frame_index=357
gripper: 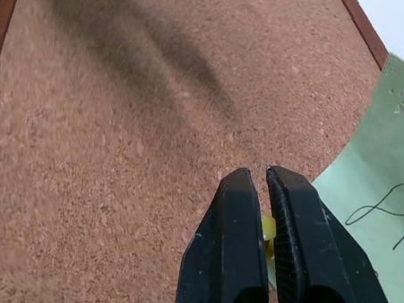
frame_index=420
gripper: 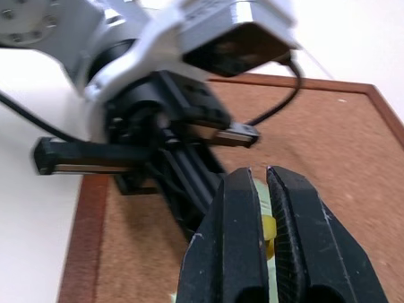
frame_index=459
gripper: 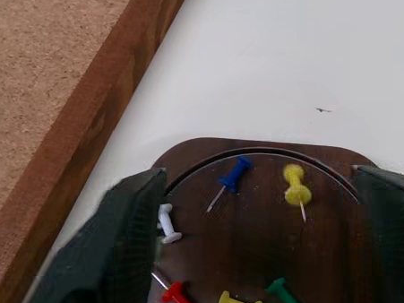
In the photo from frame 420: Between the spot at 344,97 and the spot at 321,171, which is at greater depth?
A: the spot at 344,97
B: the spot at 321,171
A
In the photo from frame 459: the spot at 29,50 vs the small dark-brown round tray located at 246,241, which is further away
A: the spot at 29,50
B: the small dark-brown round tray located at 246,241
A
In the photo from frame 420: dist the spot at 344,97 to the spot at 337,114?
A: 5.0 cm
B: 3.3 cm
B
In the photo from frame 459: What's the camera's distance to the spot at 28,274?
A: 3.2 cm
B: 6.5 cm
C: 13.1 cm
C
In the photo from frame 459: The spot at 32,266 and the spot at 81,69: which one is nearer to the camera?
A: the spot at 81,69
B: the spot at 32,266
B
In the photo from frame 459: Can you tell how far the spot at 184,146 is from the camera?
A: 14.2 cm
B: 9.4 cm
A
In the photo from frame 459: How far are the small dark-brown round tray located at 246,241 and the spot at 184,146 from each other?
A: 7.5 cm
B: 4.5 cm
B
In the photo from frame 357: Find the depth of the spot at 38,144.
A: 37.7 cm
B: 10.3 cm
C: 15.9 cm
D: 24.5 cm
C
